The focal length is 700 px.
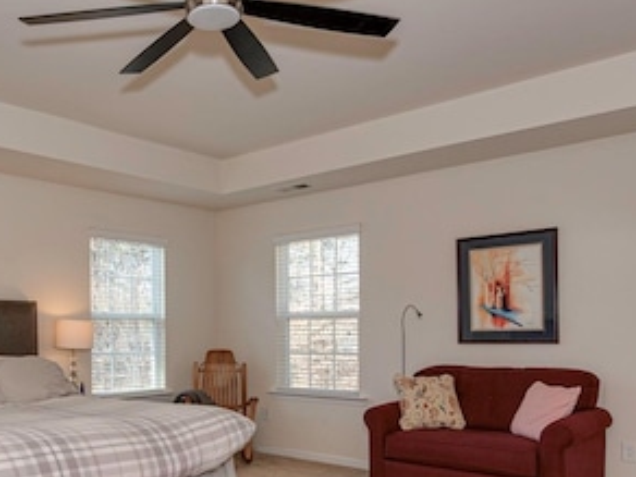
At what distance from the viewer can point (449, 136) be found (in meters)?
5.24

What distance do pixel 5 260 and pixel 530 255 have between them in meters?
3.97

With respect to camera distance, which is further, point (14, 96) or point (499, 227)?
point (499, 227)

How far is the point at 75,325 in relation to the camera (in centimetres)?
528

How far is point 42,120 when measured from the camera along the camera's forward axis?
491cm

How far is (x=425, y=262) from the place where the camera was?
5.99 meters

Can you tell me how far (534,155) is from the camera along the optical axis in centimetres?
559

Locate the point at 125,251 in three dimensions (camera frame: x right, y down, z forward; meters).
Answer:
(-1.78, 0.12, 6.30)

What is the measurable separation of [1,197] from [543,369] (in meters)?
4.24

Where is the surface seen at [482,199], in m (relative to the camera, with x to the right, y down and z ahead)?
(1.19, -0.26, 5.78)

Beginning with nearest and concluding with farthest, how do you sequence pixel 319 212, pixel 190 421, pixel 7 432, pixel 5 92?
pixel 7 432
pixel 190 421
pixel 5 92
pixel 319 212

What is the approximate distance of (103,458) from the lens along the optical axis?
116 inches

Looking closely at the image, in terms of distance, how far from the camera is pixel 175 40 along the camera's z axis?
9.86 feet

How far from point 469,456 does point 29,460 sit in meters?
2.86

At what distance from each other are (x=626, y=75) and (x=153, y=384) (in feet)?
14.3

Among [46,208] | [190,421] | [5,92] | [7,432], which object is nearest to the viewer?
[7,432]

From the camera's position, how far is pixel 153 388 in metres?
6.38

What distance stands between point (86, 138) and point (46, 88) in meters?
0.83

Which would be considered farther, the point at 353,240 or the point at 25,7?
the point at 353,240

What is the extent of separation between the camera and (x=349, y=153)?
5.70 meters

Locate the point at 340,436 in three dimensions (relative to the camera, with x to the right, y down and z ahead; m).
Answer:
(0.19, 1.78, 6.23)

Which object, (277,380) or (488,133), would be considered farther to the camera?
(277,380)

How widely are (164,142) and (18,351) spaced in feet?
6.83
